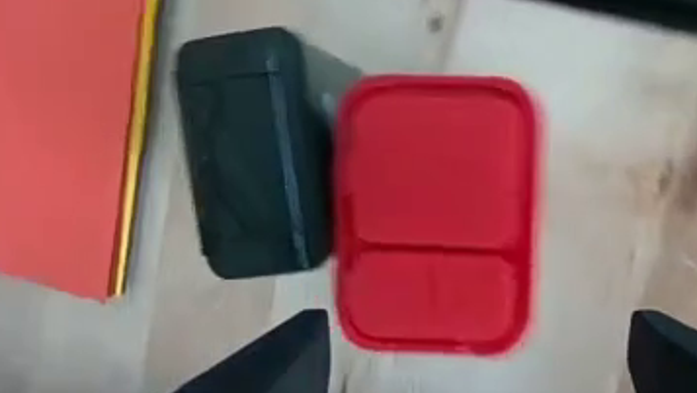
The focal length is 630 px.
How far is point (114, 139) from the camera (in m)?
0.224
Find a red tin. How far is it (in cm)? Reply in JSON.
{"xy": [432, 214], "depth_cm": 14.3}
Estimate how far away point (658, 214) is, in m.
0.221
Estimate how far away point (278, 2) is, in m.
0.223
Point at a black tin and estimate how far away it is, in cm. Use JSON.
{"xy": [252, 151], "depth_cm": 14.6}
